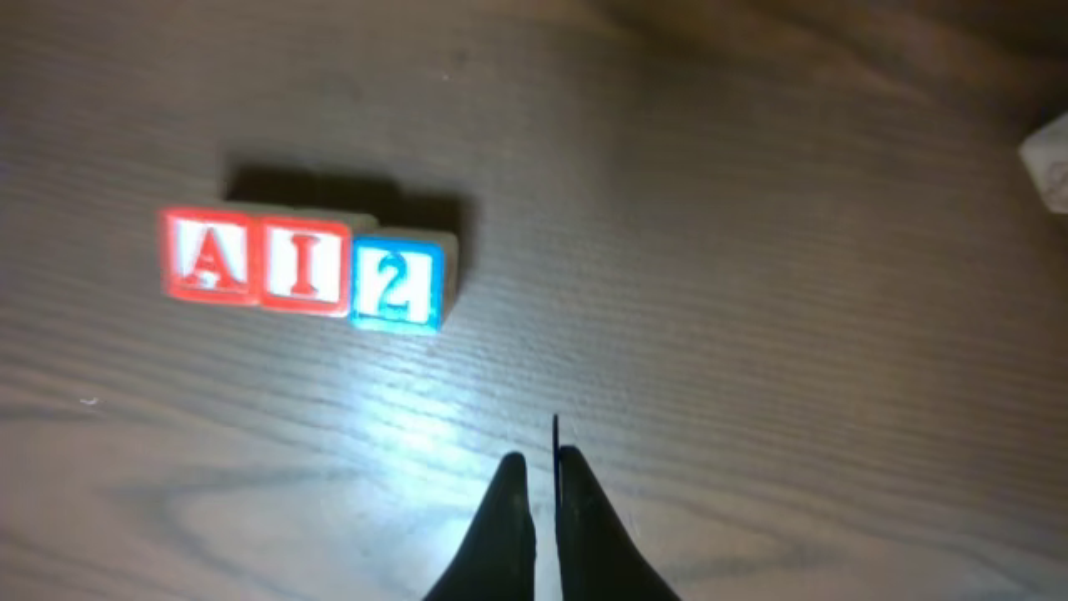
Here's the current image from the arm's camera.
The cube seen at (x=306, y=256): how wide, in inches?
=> 1.1in
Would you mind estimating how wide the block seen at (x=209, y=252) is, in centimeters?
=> 3.2cm
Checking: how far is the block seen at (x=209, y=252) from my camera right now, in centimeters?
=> 17.1cm
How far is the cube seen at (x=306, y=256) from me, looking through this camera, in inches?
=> 6.7in
